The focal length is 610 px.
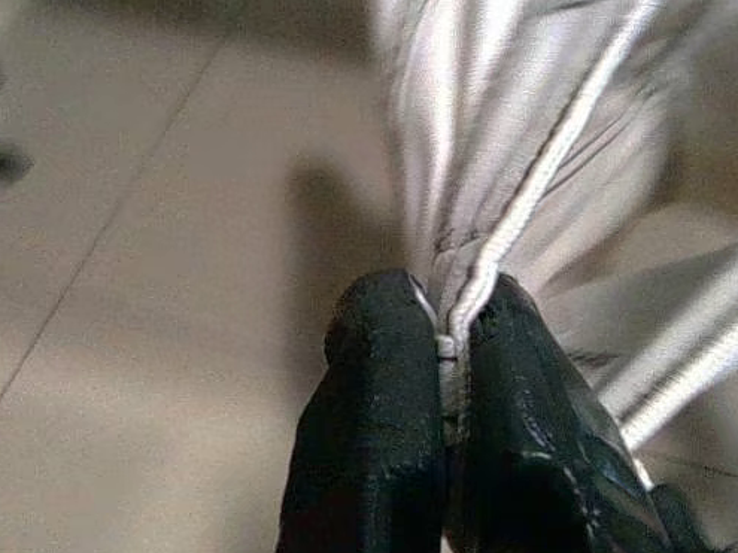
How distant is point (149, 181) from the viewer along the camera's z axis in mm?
977

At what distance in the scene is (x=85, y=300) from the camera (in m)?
0.896

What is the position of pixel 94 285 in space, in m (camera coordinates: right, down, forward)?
(-0.408, 0.014, 0.906)

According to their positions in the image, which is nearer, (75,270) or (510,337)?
(510,337)

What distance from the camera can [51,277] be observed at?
35.72 inches

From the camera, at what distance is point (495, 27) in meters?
0.107

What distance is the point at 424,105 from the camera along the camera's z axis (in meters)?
0.109

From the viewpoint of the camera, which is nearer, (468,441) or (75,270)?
(468,441)

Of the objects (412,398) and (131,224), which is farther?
(131,224)

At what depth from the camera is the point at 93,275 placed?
912 mm

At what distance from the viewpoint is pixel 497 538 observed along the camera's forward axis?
0.065 meters

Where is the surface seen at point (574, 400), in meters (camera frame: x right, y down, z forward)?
(0.022, 0.013, 0.064)

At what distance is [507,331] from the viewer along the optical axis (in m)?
0.070

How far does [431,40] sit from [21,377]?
0.903m

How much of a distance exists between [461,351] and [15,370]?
0.936m

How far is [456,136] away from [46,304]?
93.1 centimetres

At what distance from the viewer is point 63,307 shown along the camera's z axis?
89.0cm

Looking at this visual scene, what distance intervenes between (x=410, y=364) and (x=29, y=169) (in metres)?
1.081

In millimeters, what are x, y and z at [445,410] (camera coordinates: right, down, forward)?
(9, 15, 69)
